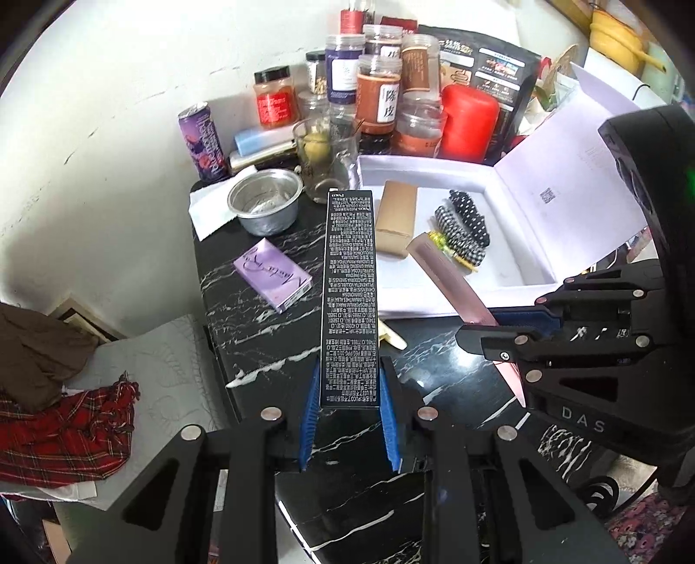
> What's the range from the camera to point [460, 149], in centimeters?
About 36.9 cm.
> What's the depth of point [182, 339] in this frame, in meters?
Somewhere near 0.556 m.
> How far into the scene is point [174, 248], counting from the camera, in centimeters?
Looks like 51.7 cm.
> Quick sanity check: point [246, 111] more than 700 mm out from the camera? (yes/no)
No
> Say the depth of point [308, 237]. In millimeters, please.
Looks like 335 mm.
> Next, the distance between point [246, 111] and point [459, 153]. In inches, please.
Roughly 14.9 in.
